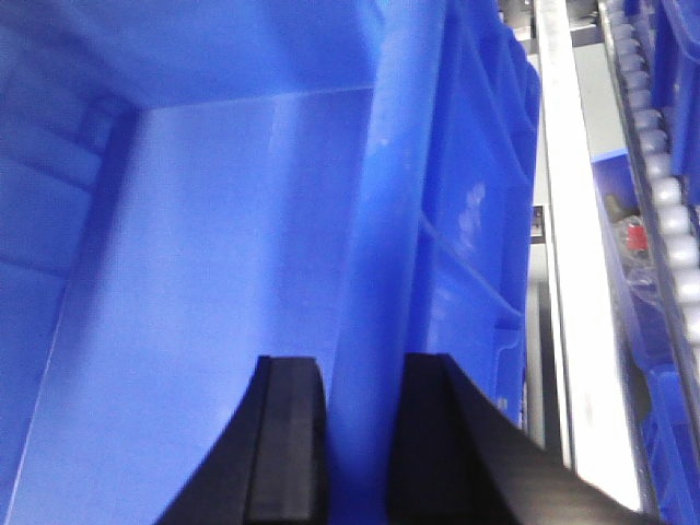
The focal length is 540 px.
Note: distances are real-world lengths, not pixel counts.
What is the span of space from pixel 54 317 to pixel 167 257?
0.095 metres

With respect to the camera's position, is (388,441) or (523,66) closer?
(388,441)

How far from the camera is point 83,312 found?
1.170 feet

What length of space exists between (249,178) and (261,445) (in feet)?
0.857

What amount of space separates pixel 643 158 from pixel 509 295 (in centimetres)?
34.3

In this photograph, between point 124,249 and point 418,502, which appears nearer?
point 418,502

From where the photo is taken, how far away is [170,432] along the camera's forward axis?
294 mm

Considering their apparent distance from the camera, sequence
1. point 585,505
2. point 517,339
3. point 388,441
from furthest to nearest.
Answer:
point 517,339
point 388,441
point 585,505

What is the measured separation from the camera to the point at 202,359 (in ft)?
0.983

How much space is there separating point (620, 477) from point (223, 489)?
13.05 inches

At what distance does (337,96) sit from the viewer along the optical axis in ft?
1.026

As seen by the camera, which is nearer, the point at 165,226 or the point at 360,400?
the point at 360,400

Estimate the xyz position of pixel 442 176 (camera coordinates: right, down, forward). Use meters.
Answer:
(0.026, -0.017, 0.134)

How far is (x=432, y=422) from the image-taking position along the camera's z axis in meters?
0.091

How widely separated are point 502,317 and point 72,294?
27.8 cm

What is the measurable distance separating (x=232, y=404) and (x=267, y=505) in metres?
0.233

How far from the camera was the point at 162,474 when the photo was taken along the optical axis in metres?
0.292

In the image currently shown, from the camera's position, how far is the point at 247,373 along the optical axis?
0.959 ft

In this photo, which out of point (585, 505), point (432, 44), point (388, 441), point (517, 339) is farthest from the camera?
point (517, 339)

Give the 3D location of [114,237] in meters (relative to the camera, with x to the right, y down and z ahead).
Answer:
(-0.150, -0.004, 0.360)

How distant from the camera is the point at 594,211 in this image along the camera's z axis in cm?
44.7

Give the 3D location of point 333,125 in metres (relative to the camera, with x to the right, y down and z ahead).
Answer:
(-0.004, -0.069, 0.310)

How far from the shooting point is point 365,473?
9.1 cm
